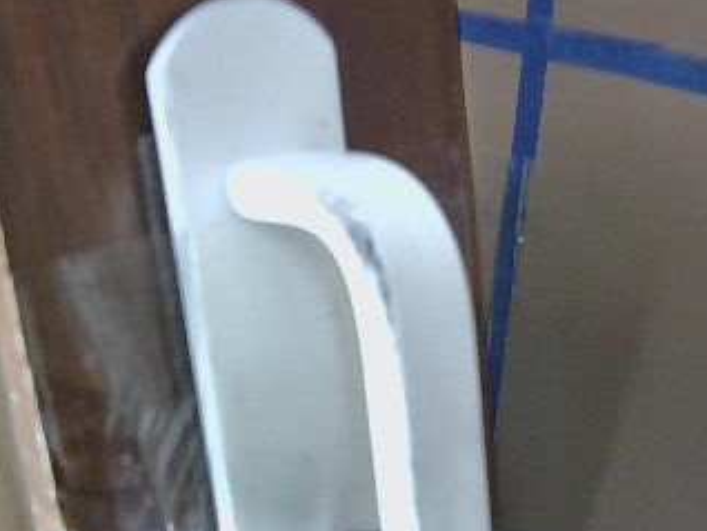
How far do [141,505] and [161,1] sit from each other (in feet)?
0.230

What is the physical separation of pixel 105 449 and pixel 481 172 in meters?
0.215

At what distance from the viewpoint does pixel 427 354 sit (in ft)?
0.423

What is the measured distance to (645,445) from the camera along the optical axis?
1.034 feet

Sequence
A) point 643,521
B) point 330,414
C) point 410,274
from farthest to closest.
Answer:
point 643,521
point 330,414
point 410,274

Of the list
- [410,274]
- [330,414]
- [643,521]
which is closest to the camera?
[410,274]

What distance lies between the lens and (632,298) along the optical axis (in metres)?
0.306

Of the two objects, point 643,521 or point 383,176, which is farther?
point 643,521

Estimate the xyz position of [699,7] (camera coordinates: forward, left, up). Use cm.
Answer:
(26.9, -8.8, 6.6)

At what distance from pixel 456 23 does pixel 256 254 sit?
0.053 meters

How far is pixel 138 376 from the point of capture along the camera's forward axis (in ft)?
0.474

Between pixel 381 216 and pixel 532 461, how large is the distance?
24.5cm

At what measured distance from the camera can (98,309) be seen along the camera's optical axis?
5.54 inches

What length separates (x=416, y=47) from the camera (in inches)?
6.40

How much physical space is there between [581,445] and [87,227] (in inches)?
9.20

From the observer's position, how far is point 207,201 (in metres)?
0.140

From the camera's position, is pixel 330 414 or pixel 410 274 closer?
pixel 410 274

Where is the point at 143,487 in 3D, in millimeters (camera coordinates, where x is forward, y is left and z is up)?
(148, 30, -32)

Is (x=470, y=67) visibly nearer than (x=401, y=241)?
No

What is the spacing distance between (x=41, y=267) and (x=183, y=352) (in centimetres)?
2.2

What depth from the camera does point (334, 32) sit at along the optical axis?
153mm

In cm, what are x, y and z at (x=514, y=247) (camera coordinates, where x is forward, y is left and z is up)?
(33.6, -5.2, 0.6)

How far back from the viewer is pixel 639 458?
31.8 cm
